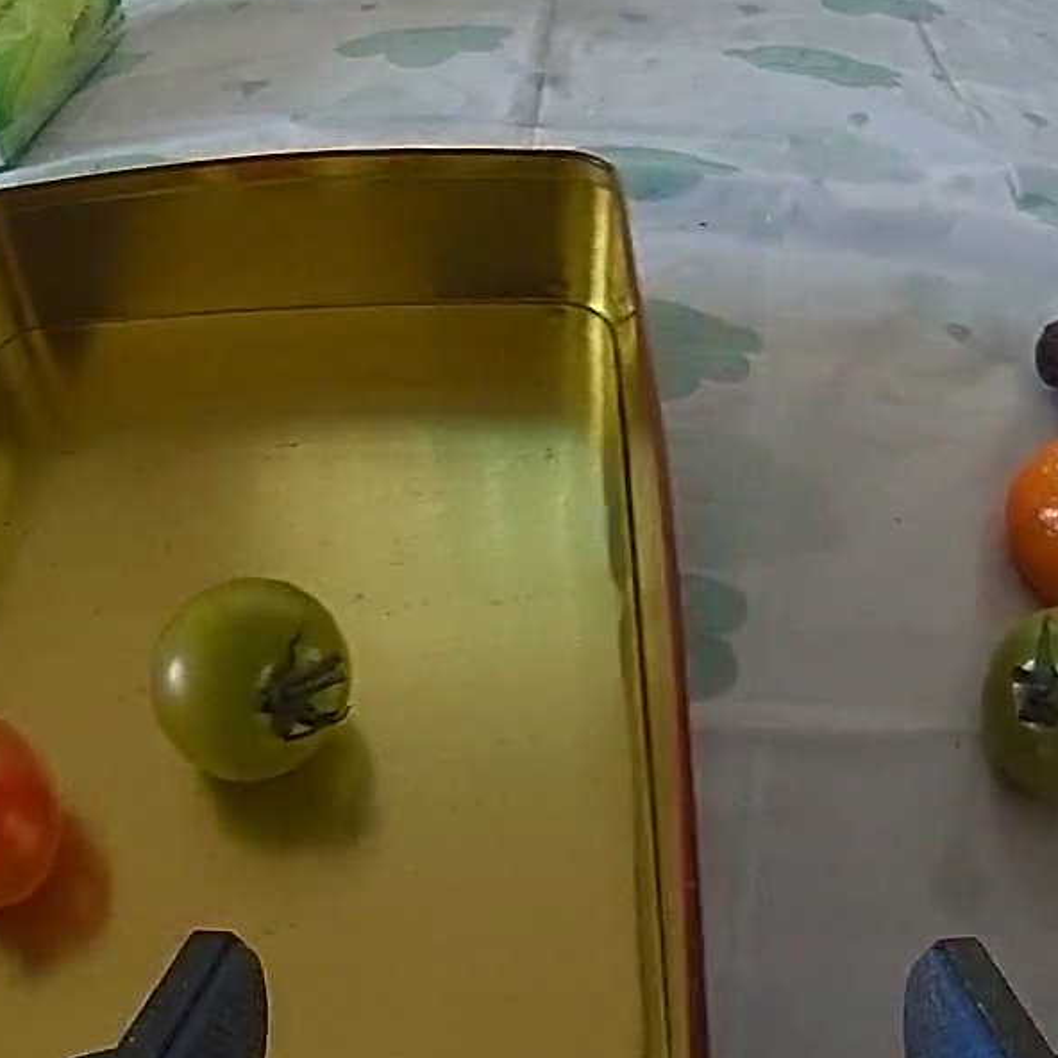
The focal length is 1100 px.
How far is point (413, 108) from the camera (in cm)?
35.2
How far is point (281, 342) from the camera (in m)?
0.272
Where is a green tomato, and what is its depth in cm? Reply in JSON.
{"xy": [252, 653], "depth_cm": 18.1}
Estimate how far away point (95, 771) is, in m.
0.199
